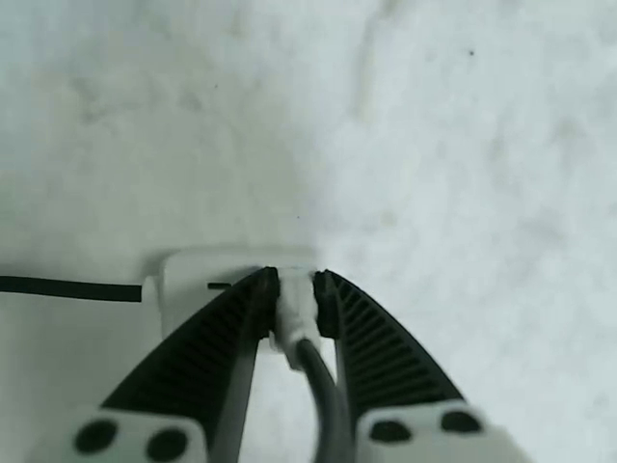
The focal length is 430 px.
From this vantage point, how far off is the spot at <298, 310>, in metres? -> It's 0.125m away.
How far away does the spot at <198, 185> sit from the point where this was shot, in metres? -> 0.153m, roughly.
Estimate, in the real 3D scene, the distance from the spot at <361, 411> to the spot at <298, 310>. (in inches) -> Straight line: 1.7in.
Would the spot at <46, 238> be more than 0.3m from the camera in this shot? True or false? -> false
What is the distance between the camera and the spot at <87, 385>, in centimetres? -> The spot at <87, 385> sits about 15.8cm away.
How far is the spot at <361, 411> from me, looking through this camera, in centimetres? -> 8.5cm.
